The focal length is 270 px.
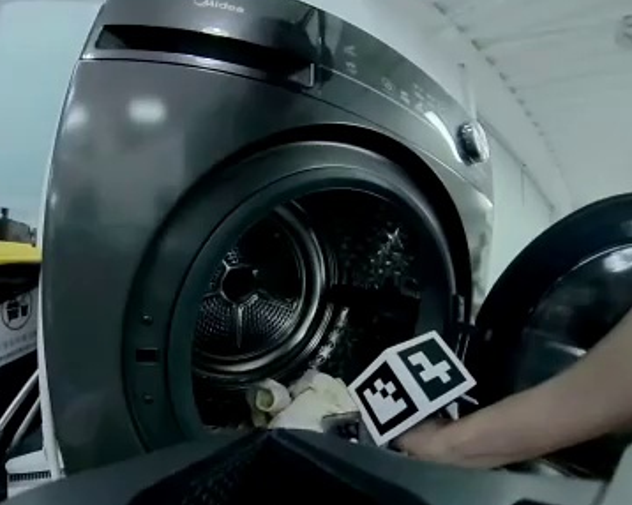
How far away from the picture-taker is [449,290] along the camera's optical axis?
1.296 feet

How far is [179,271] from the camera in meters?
0.192

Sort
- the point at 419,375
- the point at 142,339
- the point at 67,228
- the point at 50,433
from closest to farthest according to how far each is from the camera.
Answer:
the point at 67,228 → the point at 142,339 → the point at 419,375 → the point at 50,433

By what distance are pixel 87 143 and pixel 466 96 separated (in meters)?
2.562

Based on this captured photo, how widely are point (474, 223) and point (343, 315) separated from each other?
0.457m

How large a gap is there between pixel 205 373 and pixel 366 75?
71.5cm

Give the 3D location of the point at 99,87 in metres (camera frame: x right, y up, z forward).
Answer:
(-0.155, 0.135, 0.150)

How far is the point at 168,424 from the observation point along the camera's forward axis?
0.595 ft

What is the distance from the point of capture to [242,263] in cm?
69.7

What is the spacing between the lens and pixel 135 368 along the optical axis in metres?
0.168

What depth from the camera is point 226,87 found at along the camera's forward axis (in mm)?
198

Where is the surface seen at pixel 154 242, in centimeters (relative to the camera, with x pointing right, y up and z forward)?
(-11.8, 1.0, 17.5)

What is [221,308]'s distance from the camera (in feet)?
2.183

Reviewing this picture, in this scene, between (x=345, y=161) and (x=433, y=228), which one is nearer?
(x=345, y=161)

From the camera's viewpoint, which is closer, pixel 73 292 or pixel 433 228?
pixel 73 292

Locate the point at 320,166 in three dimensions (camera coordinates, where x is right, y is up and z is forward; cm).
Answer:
(0.5, 8.3, 25.9)

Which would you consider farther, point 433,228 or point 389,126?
point 433,228

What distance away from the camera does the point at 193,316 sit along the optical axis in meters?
0.200

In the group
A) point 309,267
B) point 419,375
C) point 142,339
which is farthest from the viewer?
point 309,267

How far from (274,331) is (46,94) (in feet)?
4.927

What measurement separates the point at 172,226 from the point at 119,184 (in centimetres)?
5.1

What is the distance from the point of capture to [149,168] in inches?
6.71

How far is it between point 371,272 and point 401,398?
1.516 feet
